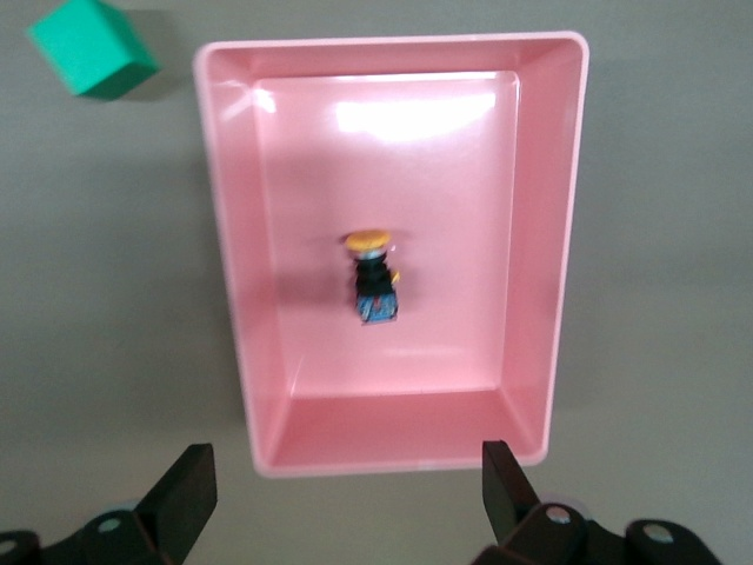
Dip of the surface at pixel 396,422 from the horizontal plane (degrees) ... 86 degrees
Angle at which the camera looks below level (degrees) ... 71 degrees
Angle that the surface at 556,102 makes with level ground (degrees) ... 85 degrees
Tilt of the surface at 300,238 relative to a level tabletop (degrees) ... 1 degree
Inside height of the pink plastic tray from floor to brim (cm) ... 9cm
